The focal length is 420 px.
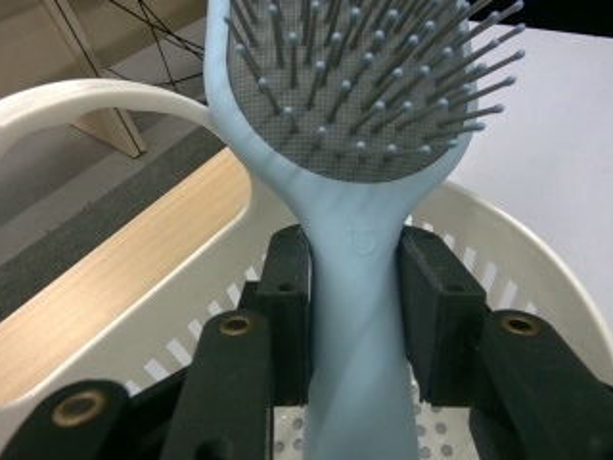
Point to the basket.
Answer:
(535, 259)

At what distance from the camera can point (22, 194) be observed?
5.177 ft

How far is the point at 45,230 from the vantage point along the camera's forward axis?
1.416 m

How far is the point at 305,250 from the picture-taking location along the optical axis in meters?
0.094

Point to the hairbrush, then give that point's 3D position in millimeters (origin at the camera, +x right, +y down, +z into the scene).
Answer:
[363, 269], at (13, 9, 93)

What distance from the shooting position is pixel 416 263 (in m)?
0.086

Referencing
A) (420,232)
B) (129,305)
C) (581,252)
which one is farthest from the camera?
(129,305)

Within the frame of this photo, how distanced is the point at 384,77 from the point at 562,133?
0.271m

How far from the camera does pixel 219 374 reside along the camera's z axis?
60 millimetres

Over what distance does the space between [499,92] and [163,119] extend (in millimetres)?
1696

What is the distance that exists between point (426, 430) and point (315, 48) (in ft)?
0.520

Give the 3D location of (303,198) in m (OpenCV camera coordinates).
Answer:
(-0.001, -0.007, 0.092)

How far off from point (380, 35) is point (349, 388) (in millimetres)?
74

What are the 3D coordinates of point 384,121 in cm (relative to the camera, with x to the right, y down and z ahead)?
(1.6, -2.3, 8.7)

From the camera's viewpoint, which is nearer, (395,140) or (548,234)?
(395,140)

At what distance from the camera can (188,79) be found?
5.966 ft

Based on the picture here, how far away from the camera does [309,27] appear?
0.082 meters

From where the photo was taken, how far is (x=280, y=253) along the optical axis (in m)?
0.092

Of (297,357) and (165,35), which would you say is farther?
(165,35)
